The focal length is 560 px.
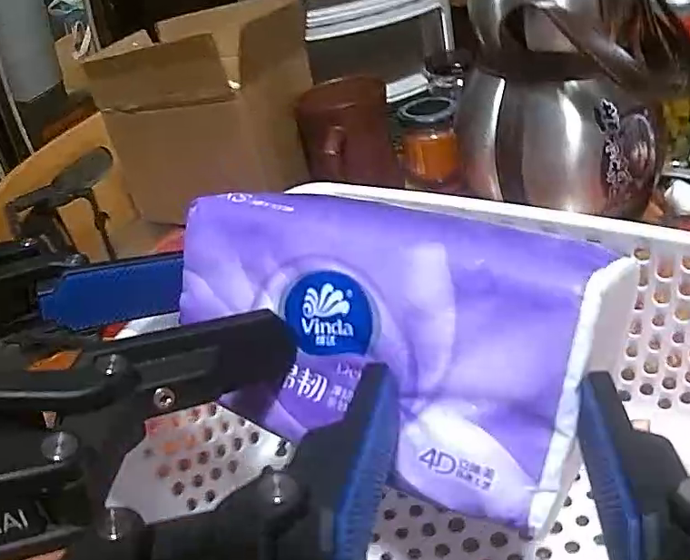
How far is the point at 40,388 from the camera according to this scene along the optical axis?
95 millimetres

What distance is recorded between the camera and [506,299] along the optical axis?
0.354ft

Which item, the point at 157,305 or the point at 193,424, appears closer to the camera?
the point at 157,305

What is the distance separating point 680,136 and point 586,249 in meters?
0.40

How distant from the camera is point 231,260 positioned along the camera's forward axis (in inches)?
6.01

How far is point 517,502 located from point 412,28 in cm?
52.8

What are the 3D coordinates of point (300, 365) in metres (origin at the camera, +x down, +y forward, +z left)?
(0.022, 0.142, 0.012)

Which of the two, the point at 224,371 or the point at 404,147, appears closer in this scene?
the point at 224,371

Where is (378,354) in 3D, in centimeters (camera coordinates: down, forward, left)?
(1.7, 12.8, -0.7)

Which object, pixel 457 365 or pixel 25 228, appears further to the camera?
pixel 25 228

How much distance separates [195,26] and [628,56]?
1.479 feet

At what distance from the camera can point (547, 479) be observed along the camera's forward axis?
4.26 inches

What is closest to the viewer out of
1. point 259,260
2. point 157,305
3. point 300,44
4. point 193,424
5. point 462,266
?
point 462,266

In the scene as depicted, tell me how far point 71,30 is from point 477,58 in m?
1.88

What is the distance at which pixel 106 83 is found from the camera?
501 mm

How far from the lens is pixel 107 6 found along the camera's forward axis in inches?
34.19

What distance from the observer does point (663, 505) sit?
6.9 centimetres

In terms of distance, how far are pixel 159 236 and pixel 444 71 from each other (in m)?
0.34

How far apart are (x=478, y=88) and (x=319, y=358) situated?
0.30m

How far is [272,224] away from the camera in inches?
5.71

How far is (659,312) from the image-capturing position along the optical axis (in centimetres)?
23.1

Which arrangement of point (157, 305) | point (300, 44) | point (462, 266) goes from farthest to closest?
point (300, 44)
point (157, 305)
point (462, 266)

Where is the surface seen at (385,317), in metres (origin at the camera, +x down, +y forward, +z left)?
(0.008, 0.125, -0.009)
